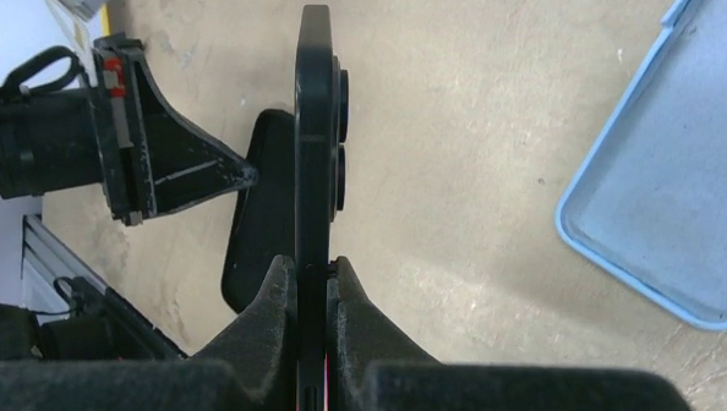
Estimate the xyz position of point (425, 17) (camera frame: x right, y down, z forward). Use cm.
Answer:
(3.1, -9.7, 27.9)

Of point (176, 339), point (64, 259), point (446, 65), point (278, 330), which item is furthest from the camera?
point (64, 259)

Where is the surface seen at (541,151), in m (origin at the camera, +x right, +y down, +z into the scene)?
(0.079, -0.024, 0.244)

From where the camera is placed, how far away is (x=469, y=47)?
10.39 inches

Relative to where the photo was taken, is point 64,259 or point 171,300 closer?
point 171,300

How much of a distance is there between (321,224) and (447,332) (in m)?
0.19

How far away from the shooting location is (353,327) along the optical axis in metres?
0.09

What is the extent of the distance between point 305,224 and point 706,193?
165 mm

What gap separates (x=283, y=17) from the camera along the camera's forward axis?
0.35m

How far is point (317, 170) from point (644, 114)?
0.16 meters

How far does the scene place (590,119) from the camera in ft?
0.76

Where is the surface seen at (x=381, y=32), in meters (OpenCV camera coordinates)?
(0.009, -0.096, 0.297)

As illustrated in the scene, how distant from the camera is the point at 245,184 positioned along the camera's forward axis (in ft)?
1.19

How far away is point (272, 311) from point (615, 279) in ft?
0.58

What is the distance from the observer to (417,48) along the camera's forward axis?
0.928 feet

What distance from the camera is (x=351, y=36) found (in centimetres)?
31.1

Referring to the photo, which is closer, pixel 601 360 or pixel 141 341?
pixel 601 360

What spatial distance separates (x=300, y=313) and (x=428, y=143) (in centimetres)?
19.3

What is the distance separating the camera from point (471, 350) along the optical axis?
273 millimetres

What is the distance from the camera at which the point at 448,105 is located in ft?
0.90

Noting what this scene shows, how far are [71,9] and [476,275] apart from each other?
0.781ft

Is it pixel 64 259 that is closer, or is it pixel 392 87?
pixel 392 87

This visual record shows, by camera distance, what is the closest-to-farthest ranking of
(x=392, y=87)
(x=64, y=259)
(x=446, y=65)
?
(x=446, y=65)
(x=392, y=87)
(x=64, y=259)
